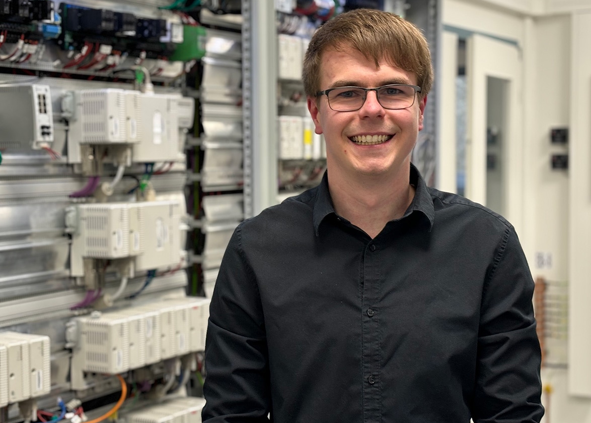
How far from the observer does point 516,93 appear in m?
4.89

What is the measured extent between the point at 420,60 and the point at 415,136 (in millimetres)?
137

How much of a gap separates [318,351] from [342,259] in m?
0.17

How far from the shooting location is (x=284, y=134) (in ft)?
10.3

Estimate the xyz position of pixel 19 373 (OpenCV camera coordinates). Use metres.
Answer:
(-0.72, 0.43, 2.14)

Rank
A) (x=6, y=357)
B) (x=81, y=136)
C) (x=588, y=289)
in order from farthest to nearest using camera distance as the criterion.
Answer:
(x=588, y=289) → (x=81, y=136) → (x=6, y=357)

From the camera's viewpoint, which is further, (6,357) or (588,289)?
(588,289)

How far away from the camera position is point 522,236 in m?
5.00

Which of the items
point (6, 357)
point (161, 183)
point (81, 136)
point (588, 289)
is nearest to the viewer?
point (6, 357)

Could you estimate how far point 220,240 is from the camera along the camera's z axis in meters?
3.15

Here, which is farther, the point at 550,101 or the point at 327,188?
the point at 550,101

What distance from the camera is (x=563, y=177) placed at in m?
4.95

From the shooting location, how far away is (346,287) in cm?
150

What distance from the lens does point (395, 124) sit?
4.79 feet

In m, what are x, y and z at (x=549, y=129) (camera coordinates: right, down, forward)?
(1.53, -0.49, 4.97)

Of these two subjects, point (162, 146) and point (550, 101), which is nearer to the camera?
point (162, 146)

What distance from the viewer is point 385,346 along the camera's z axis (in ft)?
4.79

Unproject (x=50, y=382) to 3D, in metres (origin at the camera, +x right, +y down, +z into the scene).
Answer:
(-0.73, 0.51, 2.43)

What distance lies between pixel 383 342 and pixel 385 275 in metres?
0.12

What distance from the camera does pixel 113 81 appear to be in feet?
8.97

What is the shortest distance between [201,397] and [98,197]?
0.94 meters

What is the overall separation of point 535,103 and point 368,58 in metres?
3.82

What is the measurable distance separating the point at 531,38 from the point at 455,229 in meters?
3.79
